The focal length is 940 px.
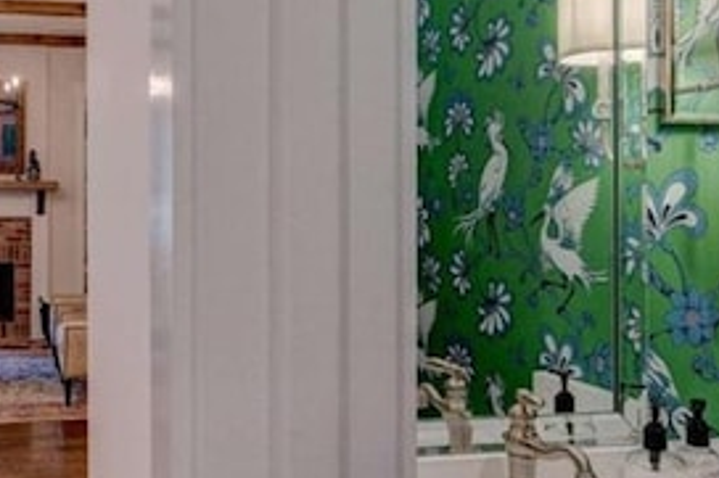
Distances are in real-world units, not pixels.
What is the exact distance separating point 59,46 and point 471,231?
754cm

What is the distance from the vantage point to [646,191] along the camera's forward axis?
64.2 inches

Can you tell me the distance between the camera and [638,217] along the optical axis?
5.30 ft

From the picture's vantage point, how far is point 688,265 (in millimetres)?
1661

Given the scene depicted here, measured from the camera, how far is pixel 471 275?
165 centimetres

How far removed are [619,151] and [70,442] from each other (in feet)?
13.9

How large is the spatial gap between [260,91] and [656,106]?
4.05ft

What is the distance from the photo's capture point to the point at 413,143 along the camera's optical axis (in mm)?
575

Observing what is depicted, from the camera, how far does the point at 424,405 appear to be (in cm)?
156

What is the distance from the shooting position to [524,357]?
5.46 feet

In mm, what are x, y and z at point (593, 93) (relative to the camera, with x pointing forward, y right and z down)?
(1622, 395, -250)

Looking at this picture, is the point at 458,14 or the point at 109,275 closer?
the point at 109,275

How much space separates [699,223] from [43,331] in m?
7.64

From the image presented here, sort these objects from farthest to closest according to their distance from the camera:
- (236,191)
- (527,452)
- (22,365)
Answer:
1. (22,365)
2. (527,452)
3. (236,191)

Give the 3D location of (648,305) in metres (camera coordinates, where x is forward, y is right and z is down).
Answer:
(1.64, 0.48, 0.11)

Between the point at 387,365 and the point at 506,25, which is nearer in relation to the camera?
the point at 387,365

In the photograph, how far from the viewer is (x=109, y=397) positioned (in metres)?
1.03

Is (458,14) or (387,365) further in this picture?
(458,14)

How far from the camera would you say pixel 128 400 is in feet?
2.86

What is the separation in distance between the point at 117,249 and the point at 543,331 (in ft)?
3.06

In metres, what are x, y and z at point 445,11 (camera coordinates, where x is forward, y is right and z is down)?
(1.62, 0.15, -0.40)

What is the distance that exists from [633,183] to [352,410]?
1171 millimetres

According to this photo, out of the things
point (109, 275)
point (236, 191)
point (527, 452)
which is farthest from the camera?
point (527, 452)
